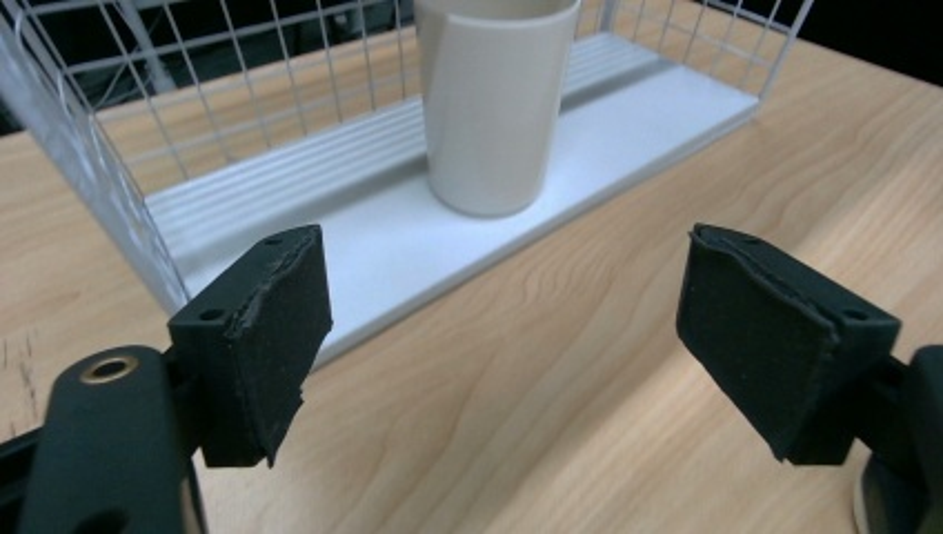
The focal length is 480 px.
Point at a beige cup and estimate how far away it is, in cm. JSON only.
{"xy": [497, 94], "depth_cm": 20.1}
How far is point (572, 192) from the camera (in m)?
0.276
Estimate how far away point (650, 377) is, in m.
0.216
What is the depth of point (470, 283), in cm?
24.8
